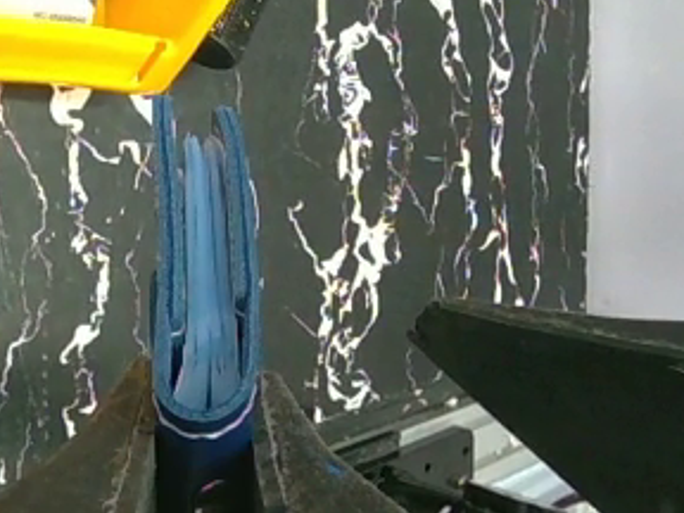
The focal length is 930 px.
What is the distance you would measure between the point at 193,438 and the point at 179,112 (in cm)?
34.1

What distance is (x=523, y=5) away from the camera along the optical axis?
2.077 ft

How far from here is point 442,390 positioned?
1.987 ft

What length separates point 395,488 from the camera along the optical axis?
1.793 ft

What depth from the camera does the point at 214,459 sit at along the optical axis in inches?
4.20

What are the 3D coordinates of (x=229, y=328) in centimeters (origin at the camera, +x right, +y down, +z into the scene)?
(-1.4, 0.9, 11.6)

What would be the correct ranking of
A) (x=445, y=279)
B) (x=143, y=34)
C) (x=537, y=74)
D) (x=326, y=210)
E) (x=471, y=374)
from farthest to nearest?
(x=537, y=74) > (x=445, y=279) > (x=326, y=210) > (x=143, y=34) > (x=471, y=374)

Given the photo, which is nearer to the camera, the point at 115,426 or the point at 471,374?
the point at 115,426

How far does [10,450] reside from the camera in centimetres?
37.6

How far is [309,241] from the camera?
0.501 metres

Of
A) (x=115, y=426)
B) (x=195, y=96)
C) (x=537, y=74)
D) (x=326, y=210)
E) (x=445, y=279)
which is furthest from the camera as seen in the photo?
(x=537, y=74)

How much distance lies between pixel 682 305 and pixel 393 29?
0.315 metres

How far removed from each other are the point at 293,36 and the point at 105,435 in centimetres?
39.5

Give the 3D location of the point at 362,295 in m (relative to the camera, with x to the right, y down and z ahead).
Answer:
(0.010, 0.022, 0.538)

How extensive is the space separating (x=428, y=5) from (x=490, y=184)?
0.127 metres

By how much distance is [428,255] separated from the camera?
1.901 feet

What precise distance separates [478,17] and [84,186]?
306 mm

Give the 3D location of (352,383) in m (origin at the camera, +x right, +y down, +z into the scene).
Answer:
(0.005, 0.073, 0.537)

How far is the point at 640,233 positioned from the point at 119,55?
1.548 ft

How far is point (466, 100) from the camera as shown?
0.595 metres

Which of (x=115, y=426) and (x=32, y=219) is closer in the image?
(x=115, y=426)

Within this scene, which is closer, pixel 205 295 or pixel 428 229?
pixel 205 295

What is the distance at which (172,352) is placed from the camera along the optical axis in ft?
0.362
